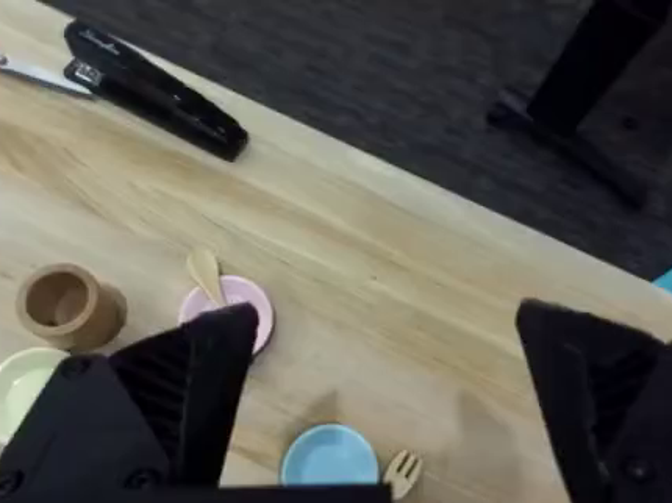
A grasp on the brown container requires a jaw opening of about 0.077 meters.
The camera is separated from the light blue plate located at (330, 458) by 0.477 meters.
The wooden fork is at a depth of 0.488 meters.
Seen from the camera, the brown container lies at a depth of 0.460 meters.
